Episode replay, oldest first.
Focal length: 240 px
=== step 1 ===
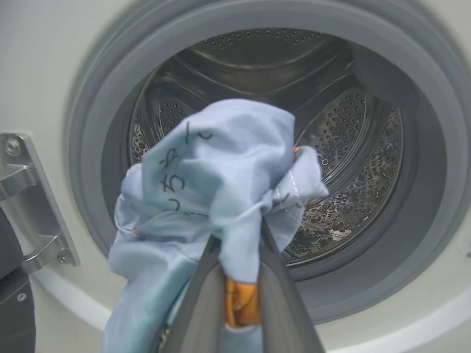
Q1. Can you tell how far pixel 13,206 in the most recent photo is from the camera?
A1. 20.8 cm

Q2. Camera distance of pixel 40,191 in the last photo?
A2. 20.6 cm

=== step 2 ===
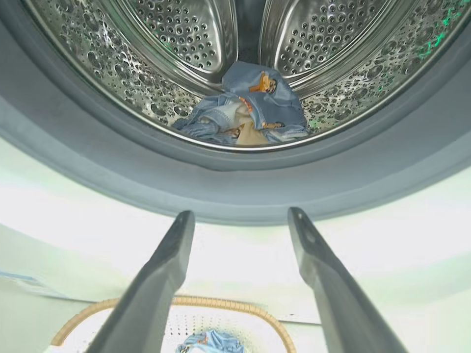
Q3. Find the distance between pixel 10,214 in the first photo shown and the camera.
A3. 20.7 cm

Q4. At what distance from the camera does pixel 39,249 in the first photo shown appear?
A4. 22.1 cm

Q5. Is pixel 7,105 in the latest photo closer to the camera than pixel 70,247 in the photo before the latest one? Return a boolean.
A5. true

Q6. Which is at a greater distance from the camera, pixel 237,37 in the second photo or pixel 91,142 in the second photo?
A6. pixel 237,37 in the second photo

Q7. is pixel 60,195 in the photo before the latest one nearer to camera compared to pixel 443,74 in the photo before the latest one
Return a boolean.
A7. false

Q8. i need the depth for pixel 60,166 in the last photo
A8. 15.3 cm

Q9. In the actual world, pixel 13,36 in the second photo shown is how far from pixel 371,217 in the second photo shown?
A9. 27.7 cm

